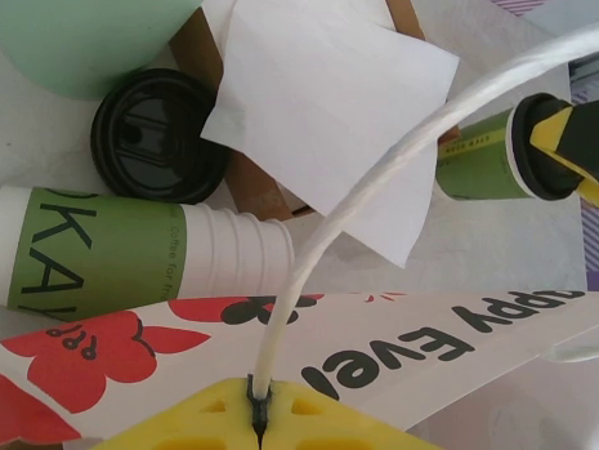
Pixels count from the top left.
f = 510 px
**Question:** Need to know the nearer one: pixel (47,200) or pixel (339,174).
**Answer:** Pixel (47,200) is closer to the camera.

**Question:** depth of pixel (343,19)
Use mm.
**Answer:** Estimated at 416mm.

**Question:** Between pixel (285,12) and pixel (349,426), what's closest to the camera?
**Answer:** The nearer one is pixel (349,426).

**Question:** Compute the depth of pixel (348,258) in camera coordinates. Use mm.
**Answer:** It's about 433mm away.

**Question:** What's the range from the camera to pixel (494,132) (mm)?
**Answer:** That's 424mm.

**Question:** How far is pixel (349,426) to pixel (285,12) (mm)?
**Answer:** Roughly 361mm.

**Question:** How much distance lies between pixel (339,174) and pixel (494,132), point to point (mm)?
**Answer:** My estimate is 148mm.

